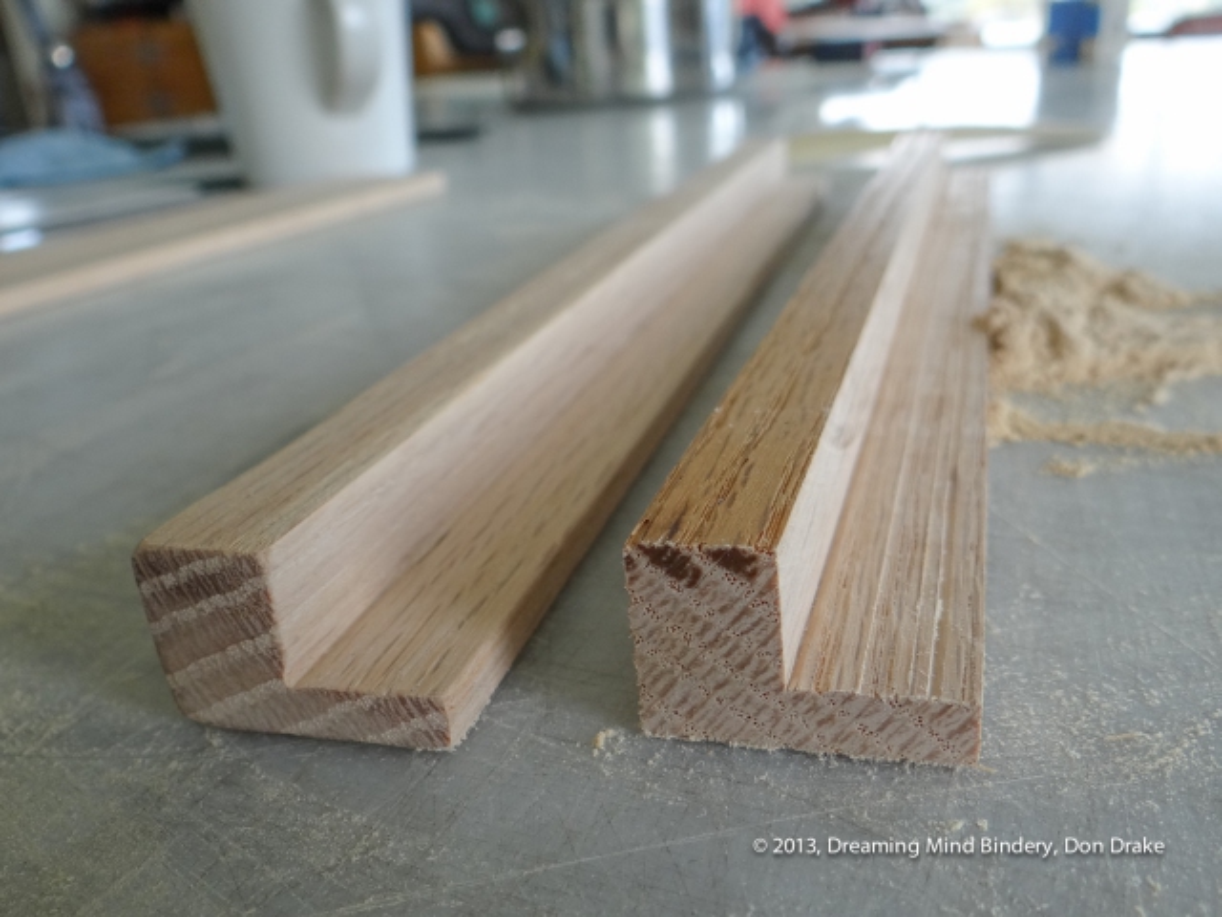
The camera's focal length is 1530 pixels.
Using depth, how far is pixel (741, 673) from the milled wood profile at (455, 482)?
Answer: I'd say 3.2 in.
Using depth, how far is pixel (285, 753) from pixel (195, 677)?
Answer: I'd say 0.7 in.
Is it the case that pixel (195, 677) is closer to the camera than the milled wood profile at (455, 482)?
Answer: yes
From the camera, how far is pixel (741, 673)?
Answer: Maybe 8.7 in.
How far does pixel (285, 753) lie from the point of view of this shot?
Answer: Around 9.2 in.
